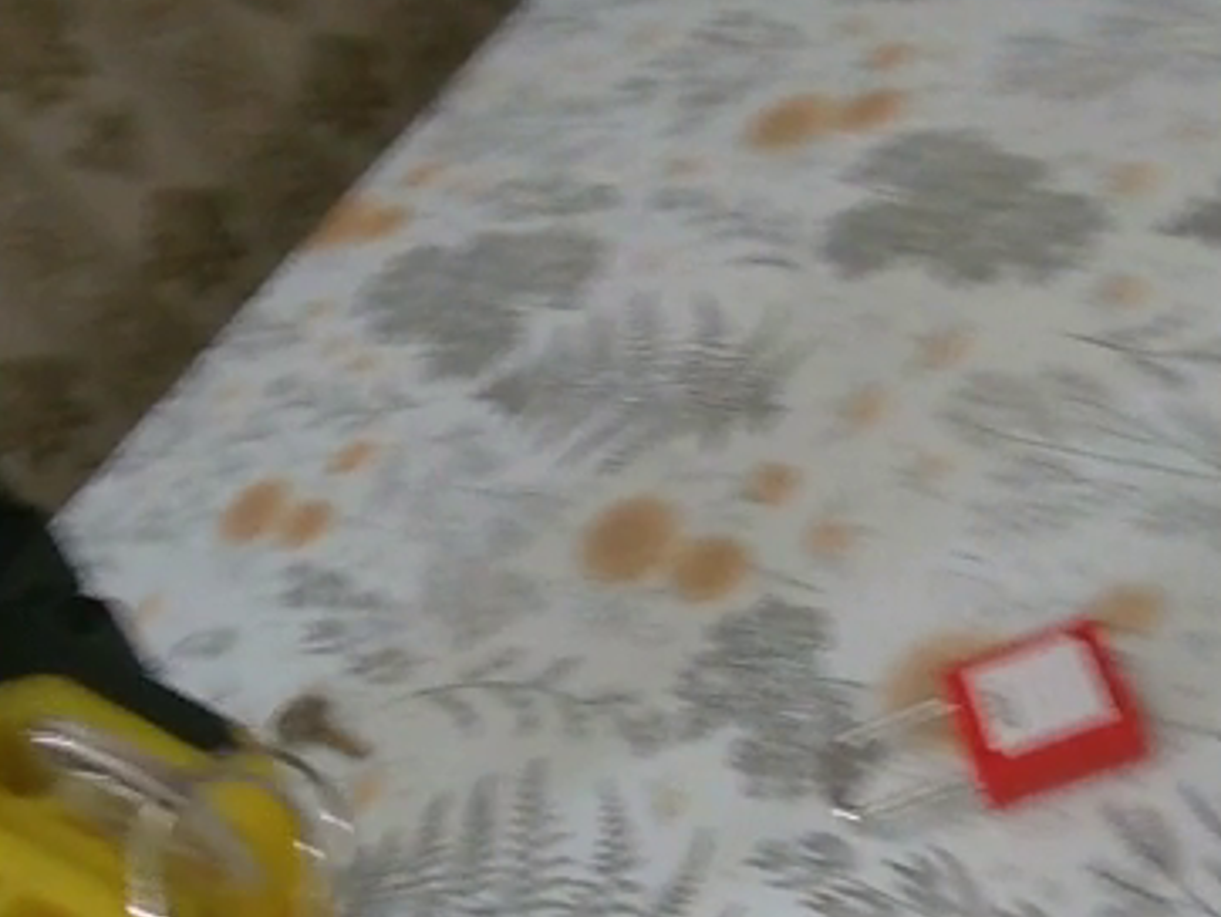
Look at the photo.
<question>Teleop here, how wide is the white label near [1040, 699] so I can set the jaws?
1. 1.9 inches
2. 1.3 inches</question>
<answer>2. 1.3 inches</answer>
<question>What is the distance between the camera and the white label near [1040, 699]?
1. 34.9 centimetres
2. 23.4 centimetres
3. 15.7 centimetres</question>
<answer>1. 34.9 centimetres</answer>
